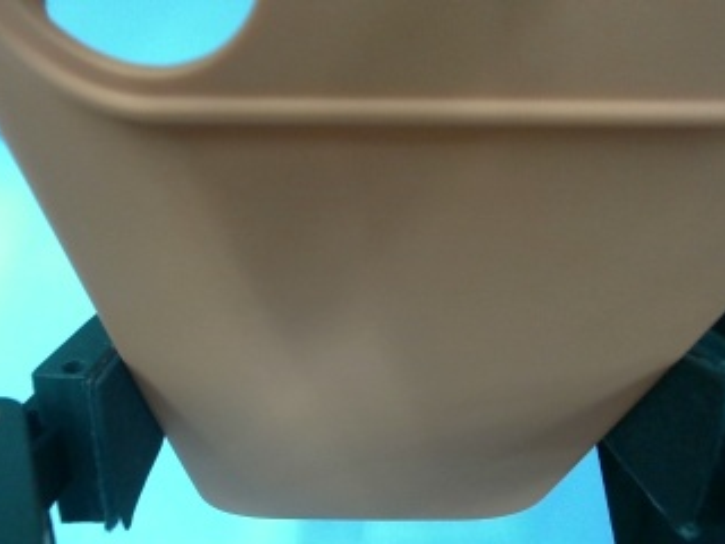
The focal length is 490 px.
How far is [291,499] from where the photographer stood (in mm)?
97

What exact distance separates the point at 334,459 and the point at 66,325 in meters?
0.16

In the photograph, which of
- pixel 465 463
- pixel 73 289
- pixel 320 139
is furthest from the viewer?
pixel 73 289

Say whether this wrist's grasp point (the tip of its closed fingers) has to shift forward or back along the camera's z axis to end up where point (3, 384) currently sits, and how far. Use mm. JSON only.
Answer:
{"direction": "forward", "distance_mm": 68}

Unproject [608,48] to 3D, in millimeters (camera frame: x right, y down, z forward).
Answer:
(18, -17, 38)

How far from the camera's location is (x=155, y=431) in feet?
0.26

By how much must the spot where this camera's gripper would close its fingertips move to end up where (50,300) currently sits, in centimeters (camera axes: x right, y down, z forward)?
(-13.5, 0.6, 8.7)

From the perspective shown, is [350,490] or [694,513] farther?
[350,490]

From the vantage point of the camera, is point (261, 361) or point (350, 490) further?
point (350, 490)

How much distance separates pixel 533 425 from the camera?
7.7 centimetres

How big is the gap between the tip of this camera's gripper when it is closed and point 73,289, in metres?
0.15

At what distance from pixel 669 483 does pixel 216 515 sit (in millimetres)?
138

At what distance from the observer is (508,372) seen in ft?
0.22

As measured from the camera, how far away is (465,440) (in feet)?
0.26

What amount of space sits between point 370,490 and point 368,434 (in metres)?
0.02

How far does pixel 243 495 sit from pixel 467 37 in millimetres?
93

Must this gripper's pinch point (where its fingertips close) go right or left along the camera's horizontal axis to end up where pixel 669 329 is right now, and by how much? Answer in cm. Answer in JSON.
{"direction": "right", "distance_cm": 3.6}

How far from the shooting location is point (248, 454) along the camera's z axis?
8.3 cm

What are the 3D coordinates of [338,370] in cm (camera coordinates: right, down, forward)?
(-0.3, 1.3, 6.4)

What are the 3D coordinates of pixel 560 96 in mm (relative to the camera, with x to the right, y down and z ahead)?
(16, -14, 41)

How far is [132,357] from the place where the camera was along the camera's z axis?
6.6cm

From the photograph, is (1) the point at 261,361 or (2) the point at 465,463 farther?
(2) the point at 465,463

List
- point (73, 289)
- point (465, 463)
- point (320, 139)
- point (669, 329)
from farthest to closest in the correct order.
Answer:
point (73, 289)
point (465, 463)
point (669, 329)
point (320, 139)

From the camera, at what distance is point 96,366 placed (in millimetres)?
65

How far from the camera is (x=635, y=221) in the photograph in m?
0.05

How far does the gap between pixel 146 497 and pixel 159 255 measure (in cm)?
14.9

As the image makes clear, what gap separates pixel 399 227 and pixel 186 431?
0.180 feet
